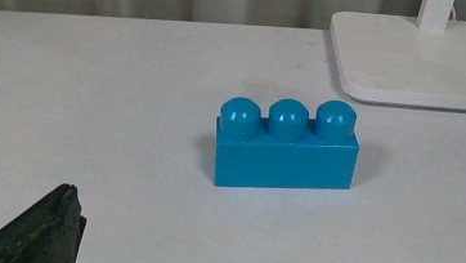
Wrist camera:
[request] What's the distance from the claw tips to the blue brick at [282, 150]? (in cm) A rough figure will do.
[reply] 24 cm
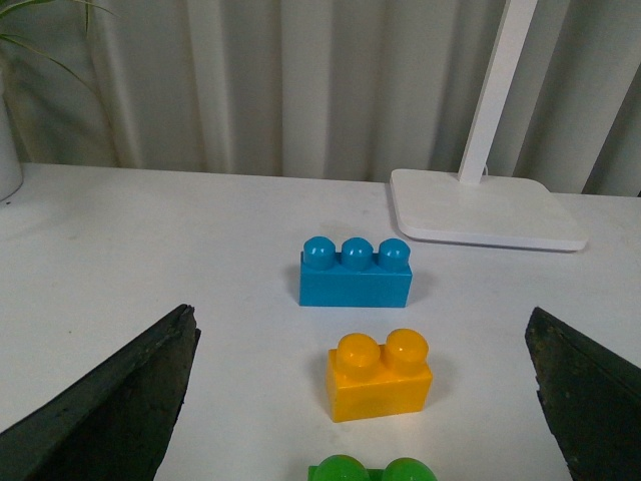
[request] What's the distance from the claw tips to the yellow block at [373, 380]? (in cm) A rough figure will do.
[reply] 16 cm
